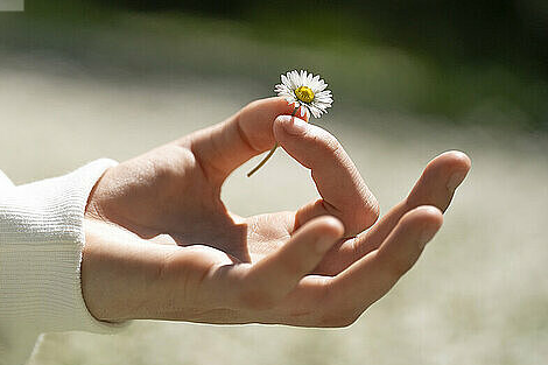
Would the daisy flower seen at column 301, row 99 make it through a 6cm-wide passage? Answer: Yes.
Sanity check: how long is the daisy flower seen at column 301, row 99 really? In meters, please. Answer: The actual length of the daisy flower seen at column 301, row 99 is close to 0.050m.
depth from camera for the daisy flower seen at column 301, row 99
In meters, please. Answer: The daisy flower seen at column 301, row 99 appears at a camera distance of 0.545m.
